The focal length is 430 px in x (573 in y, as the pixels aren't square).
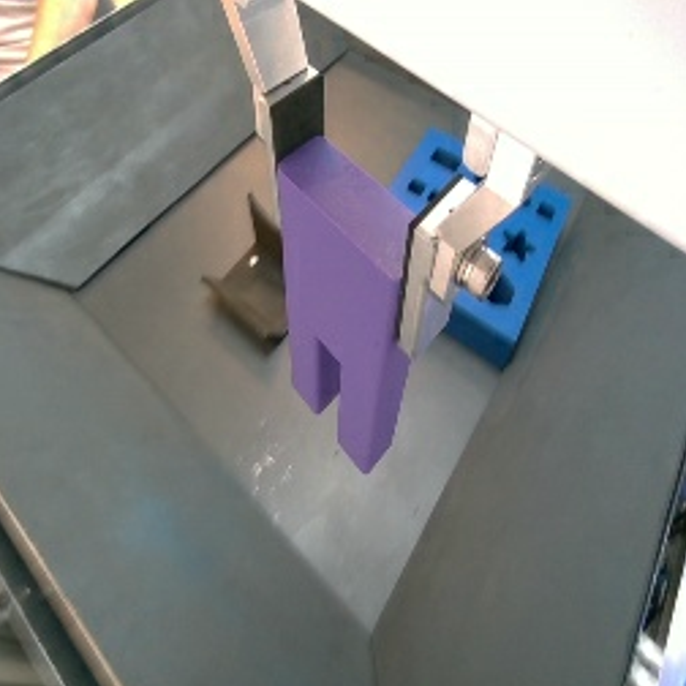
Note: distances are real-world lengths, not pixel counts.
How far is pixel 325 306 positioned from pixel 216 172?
63.7 centimetres

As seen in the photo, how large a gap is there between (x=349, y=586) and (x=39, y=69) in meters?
0.659

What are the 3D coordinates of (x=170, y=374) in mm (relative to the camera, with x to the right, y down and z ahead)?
(-224, 30, 544)

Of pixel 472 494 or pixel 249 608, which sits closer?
pixel 249 608

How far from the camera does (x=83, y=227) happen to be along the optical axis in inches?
23.83

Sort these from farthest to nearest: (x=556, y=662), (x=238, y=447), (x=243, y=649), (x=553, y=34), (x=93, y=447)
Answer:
(x=238, y=447), (x=93, y=447), (x=243, y=649), (x=556, y=662), (x=553, y=34)

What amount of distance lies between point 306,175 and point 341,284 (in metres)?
0.028

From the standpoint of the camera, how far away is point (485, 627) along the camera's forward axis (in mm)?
333

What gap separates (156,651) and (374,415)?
246mm

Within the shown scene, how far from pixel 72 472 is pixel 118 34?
52.5 centimetres

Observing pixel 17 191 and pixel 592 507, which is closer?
pixel 592 507

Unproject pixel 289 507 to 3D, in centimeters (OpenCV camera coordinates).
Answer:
(-5.9, 13.7, 46.9)

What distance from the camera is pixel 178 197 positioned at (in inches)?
26.81

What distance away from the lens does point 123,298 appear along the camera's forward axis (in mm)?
597

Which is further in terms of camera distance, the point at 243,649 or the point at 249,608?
the point at 249,608

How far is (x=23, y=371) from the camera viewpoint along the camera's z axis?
0.428 metres

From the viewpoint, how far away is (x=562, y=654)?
28.4 centimetres

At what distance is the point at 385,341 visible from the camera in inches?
5.16

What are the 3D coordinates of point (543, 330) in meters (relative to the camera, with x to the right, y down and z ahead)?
(0.250, -0.011, 0.533)

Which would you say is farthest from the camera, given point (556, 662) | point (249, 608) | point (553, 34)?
point (249, 608)

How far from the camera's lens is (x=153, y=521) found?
376mm

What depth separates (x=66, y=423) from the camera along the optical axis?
1.336ft

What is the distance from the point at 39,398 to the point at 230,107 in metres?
0.483
